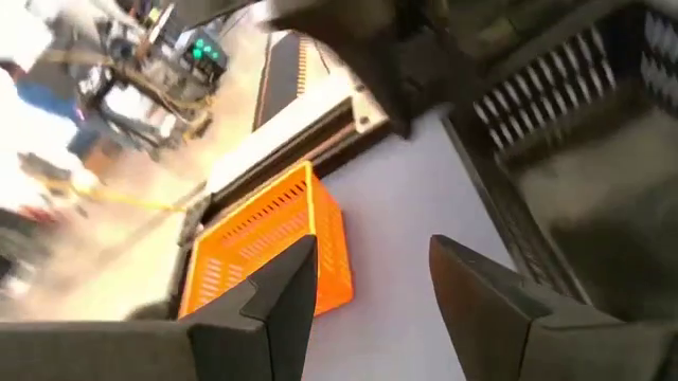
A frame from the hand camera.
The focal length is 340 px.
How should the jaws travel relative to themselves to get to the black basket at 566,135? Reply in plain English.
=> 4.9 inches to the right, 0.7 inches up and 4.2 inches forward in the hand's frame.
